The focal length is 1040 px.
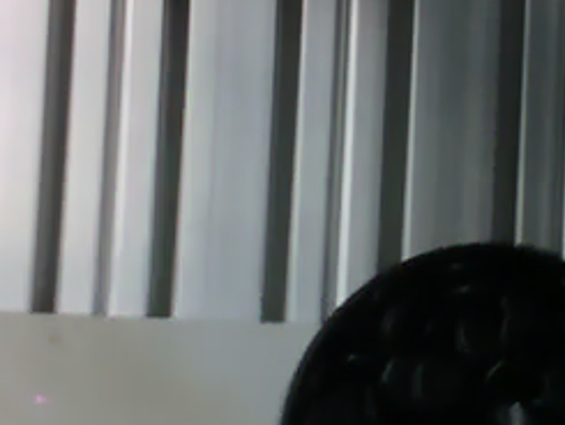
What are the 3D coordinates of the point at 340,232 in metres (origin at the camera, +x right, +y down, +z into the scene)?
(0.020, 0.007, 0.367)

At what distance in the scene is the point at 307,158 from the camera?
0.371m

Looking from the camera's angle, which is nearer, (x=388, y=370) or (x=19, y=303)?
(x=388, y=370)

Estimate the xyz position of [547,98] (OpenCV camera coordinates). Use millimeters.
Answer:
(94, -41, 365)

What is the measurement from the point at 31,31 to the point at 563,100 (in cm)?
19.0

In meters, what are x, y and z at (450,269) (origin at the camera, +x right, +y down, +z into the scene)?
(0.053, 0.018, 0.322)

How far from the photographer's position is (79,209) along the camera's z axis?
37.6 cm

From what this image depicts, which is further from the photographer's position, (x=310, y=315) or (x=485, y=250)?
(x=310, y=315)

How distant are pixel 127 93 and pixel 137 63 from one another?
1.1cm

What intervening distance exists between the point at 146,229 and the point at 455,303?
11.5cm

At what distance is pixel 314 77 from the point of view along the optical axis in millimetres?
373

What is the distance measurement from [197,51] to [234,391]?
12.0 cm

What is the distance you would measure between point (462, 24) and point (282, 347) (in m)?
0.131

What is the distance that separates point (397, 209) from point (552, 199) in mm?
55

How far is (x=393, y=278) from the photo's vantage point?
0.323 metres

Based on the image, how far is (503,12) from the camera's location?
36.8 centimetres

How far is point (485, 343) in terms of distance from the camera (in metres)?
0.323

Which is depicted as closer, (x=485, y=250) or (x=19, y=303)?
(x=485, y=250)

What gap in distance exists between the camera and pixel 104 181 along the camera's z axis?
37.6 centimetres

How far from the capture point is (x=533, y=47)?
366mm

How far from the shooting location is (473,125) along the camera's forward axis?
1.201 ft
